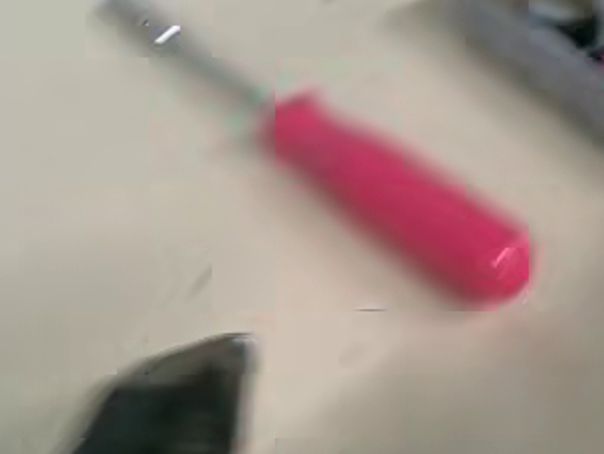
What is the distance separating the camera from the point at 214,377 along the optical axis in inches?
3.57

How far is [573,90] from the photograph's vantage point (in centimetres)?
24.7

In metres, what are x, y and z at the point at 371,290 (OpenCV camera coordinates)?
(0.018, 0.016, 0.196)

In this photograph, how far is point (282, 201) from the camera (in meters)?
0.219

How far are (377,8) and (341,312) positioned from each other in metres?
0.149

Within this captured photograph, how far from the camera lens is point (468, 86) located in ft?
0.870

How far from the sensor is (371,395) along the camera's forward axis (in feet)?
0.572

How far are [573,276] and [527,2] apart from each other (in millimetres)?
113

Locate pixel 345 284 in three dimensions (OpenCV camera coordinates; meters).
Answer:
(0.012, 0.015, 0.198)

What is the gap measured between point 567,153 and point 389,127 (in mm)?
58

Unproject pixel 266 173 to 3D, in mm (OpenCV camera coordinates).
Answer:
(-9, -15, 226)

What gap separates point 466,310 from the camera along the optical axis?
7.60 inches

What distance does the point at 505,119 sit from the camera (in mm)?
253

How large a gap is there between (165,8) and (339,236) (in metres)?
0.123

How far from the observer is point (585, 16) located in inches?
10.46

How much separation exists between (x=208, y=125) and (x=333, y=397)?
101 millimetres

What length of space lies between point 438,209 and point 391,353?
38 millimetres

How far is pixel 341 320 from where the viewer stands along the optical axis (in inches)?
7.46
